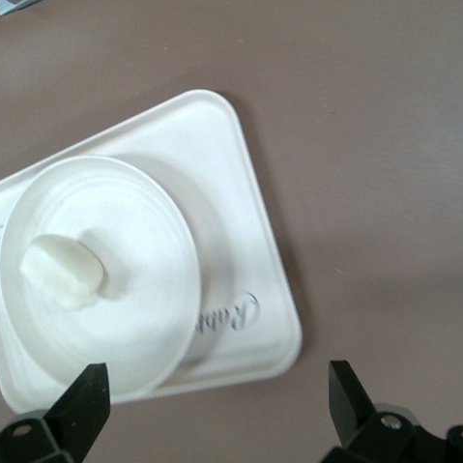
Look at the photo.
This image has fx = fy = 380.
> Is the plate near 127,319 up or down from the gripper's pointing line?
Down.
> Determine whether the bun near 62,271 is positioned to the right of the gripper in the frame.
No.
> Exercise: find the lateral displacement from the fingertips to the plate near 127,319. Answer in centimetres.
8.7 centimetres left.
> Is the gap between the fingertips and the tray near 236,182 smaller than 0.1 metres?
No.
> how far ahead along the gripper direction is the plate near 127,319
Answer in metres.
0.150 metres.
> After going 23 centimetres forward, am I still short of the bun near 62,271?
No.
